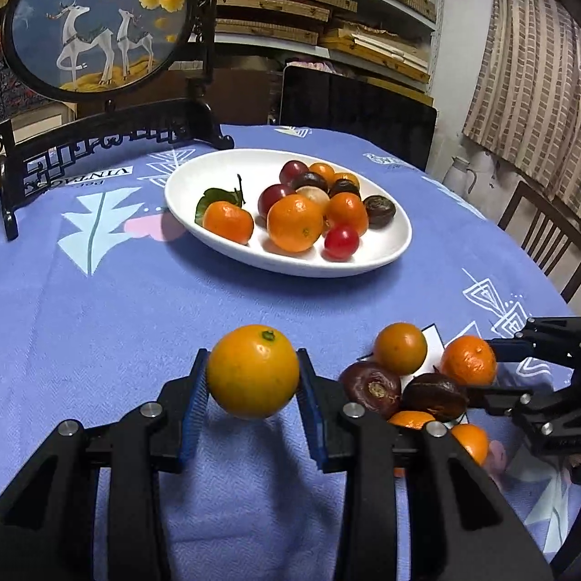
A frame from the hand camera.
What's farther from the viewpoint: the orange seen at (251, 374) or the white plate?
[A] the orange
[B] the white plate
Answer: [B]
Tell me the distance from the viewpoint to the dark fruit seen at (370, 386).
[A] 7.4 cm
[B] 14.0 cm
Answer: [B]
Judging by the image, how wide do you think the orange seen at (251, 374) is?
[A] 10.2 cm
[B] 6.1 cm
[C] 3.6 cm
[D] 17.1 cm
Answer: [C]
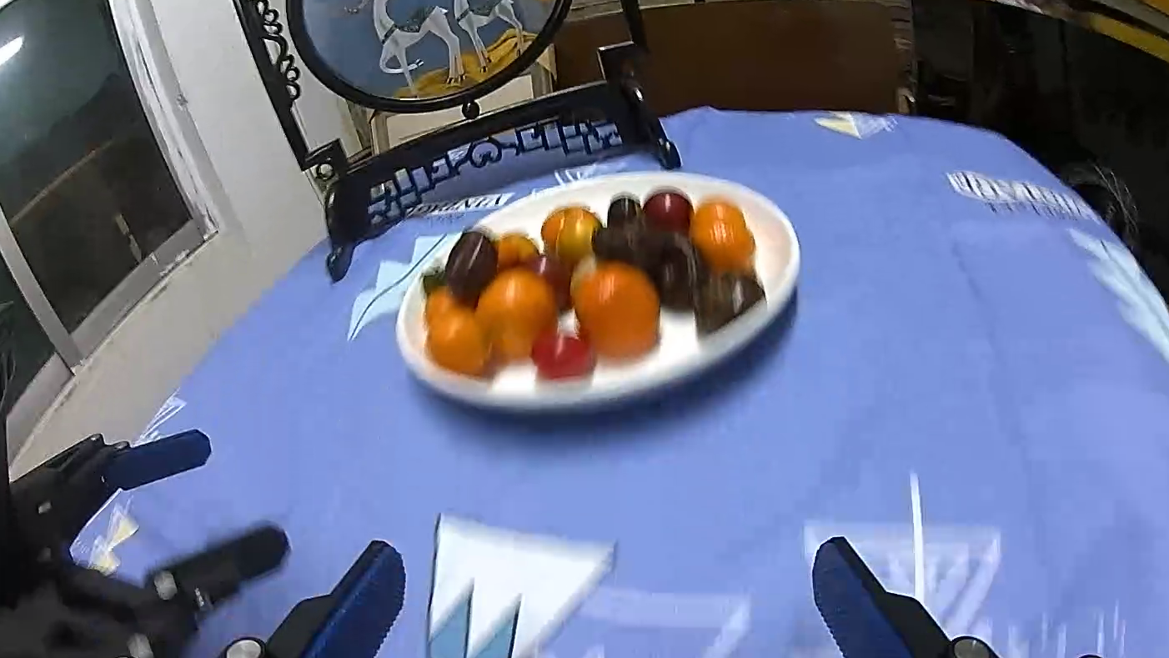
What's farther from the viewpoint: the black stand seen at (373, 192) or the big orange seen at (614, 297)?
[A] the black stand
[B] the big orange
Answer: [A]
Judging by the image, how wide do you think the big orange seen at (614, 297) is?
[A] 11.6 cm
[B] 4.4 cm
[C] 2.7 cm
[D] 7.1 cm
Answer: [B]
